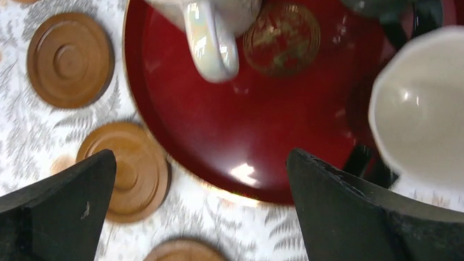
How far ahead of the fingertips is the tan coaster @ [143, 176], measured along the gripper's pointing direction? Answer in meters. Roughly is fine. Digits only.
0.07

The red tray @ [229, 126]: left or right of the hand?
right

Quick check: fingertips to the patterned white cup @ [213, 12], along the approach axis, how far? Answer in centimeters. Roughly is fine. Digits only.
9

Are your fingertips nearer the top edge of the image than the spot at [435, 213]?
yes

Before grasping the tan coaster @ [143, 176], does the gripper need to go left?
yes

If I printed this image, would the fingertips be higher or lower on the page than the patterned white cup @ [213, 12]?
lower

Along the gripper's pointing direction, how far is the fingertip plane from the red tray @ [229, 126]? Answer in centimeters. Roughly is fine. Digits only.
10

